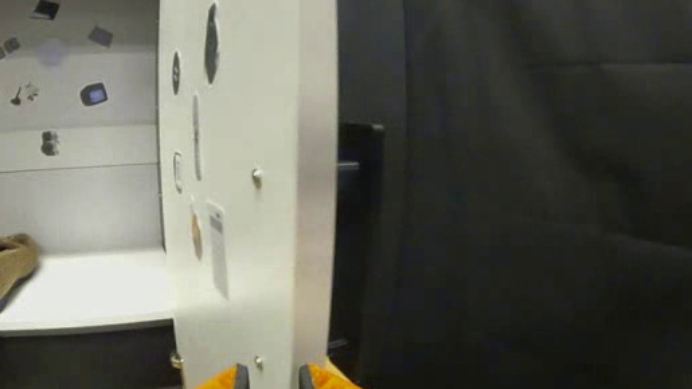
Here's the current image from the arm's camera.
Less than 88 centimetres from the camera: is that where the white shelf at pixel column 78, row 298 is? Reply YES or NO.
YES
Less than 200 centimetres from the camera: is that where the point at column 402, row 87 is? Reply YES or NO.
YES
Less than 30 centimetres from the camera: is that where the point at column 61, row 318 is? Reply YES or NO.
NO
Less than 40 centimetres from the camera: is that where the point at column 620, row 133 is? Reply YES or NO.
NO
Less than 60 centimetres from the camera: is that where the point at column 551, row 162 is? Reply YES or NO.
NO
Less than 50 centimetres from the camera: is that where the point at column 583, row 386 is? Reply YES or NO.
NO
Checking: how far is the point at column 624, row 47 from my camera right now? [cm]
The depth is 66.8 centimetres.
